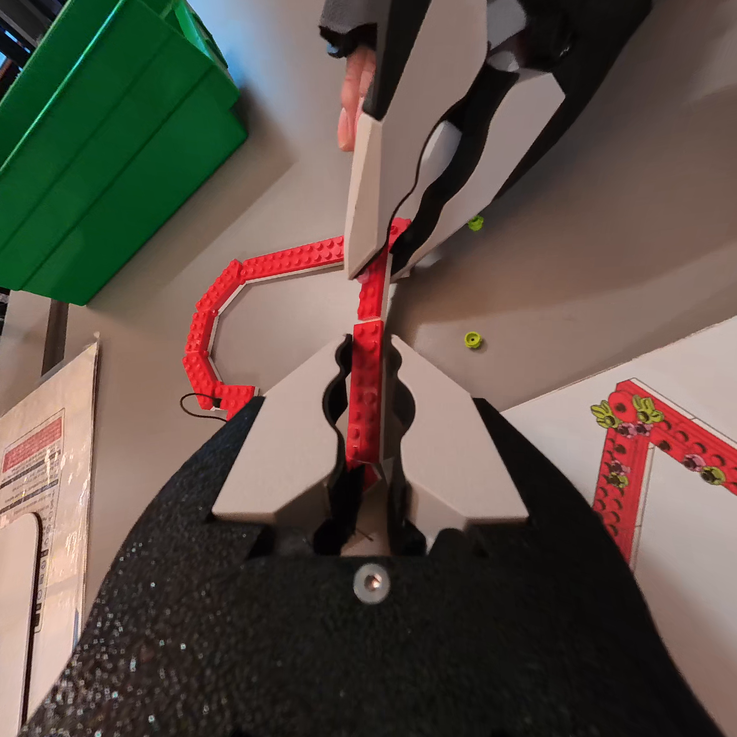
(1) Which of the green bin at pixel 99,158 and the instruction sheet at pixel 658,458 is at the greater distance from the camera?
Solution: The green bin
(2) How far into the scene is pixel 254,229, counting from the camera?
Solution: Around 24.4 centimeters
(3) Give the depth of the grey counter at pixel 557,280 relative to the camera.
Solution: Around 13.4 centimeters
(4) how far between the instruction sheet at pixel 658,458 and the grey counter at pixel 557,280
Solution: Around 7.7 centimeters
